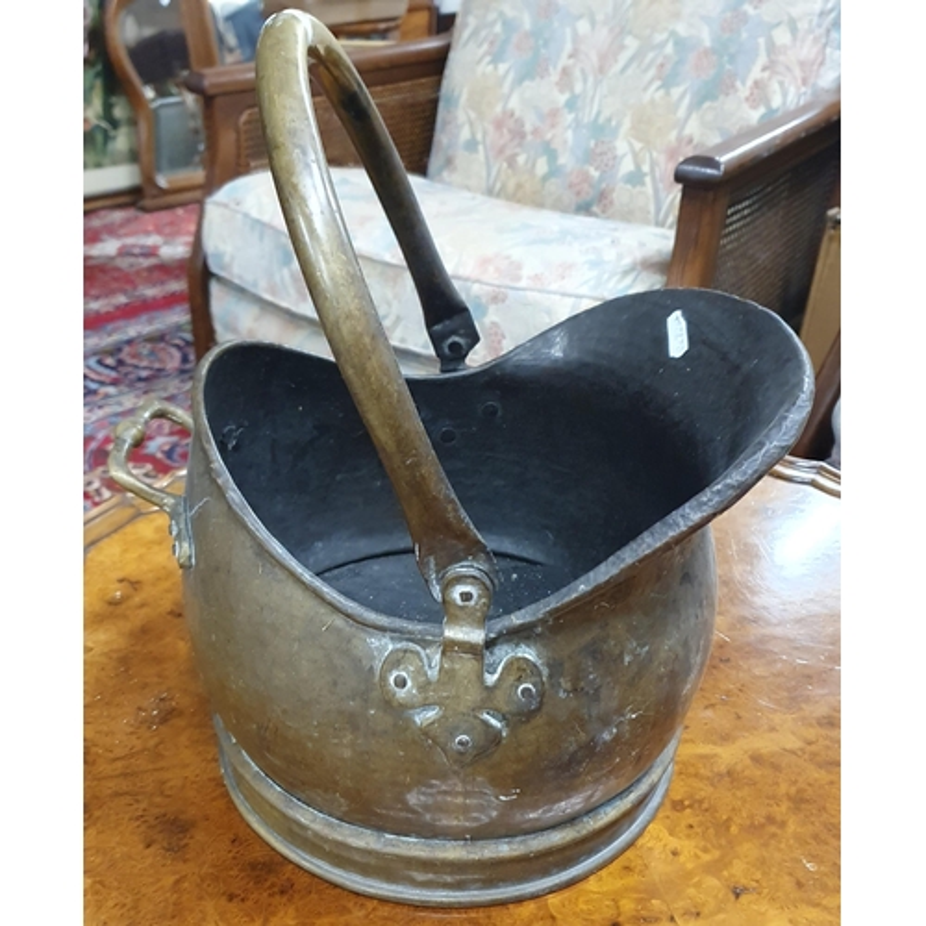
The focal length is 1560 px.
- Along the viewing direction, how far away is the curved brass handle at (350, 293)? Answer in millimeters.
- 766 millimeters
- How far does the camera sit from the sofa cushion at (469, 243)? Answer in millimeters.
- 1560 millimeters
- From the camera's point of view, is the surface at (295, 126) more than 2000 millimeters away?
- no
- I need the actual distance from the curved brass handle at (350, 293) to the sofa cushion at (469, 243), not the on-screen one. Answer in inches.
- 31.8 inches
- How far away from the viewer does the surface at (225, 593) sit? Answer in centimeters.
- 86.6 centimeters
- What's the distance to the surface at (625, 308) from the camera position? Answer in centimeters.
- 102.8 centimeters
